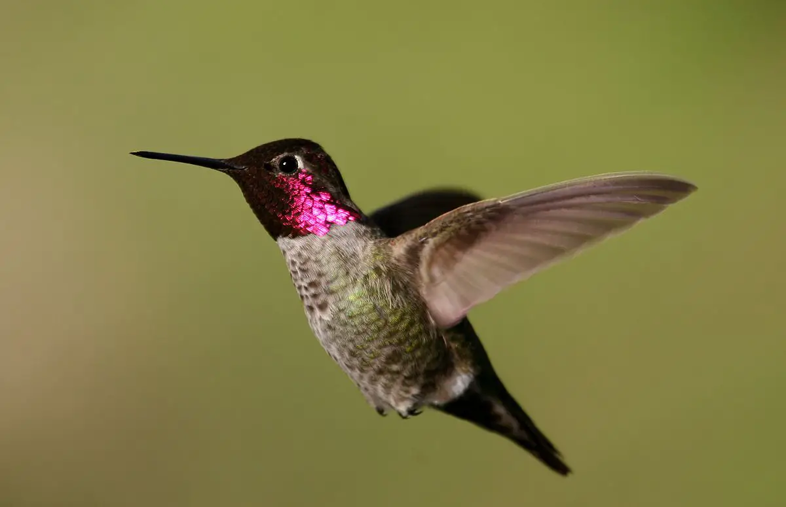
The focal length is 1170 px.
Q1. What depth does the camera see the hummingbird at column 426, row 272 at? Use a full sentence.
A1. The camera is separated from the hummingbird at column 426, row 272 by 21 centimeters.

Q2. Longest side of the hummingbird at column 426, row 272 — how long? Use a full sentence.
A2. Measured along its longest side, the hummingbird at column 426, row 272 is about 10 centimeters.

